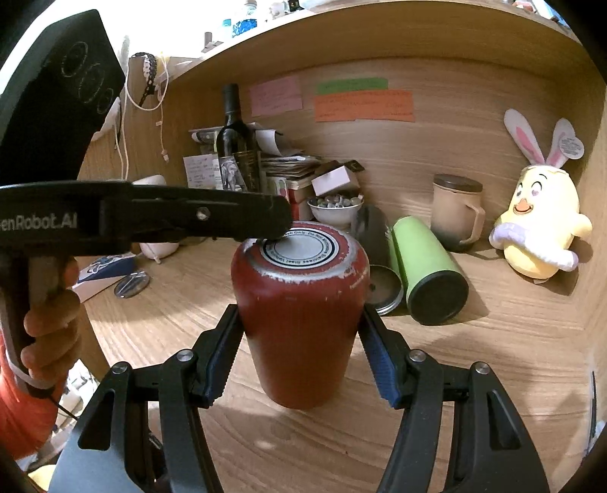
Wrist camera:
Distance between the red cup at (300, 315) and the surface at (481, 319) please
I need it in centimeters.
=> Approx. 23.9 cm
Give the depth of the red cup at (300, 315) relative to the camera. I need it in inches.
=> Approx. 3.5 in
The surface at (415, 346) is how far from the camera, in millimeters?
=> Approx. 189 mm
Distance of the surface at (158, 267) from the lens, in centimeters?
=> Approx. 37.3 cm
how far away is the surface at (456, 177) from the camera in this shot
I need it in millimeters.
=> Approx. 331 mm
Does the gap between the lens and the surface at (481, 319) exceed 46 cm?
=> No
